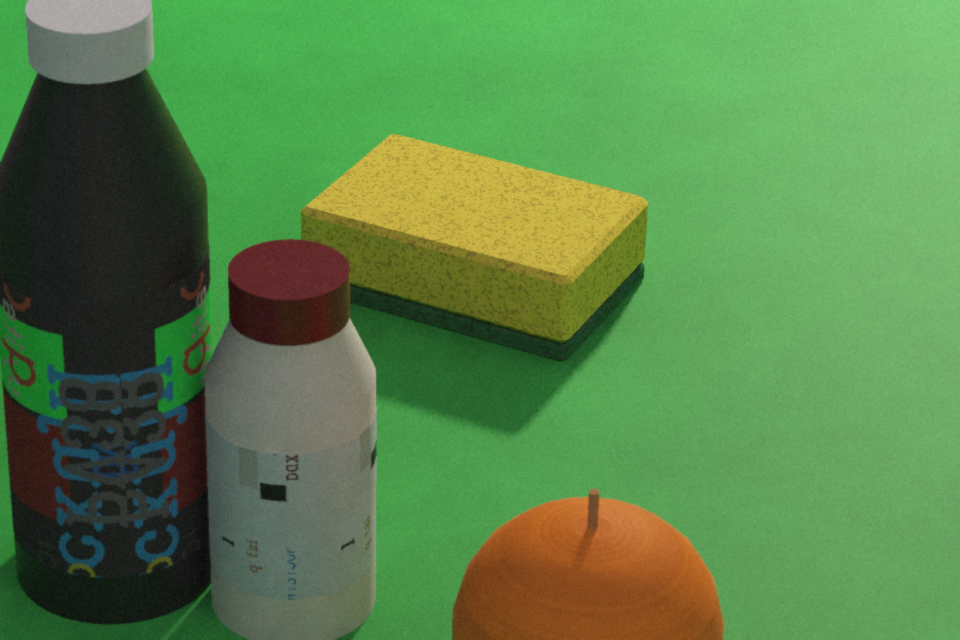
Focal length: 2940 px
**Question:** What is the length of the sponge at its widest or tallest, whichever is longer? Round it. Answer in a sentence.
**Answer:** At its longest, the sponge measures roughly 10 centimetres.

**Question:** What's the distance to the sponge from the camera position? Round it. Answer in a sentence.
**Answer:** Measured from the camera, the sponge is 88 centimetres away.

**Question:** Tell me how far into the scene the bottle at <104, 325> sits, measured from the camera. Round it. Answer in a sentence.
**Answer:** Relative to the camera, the bottle at <104, 325> sits at a depth of 71 centimetres.

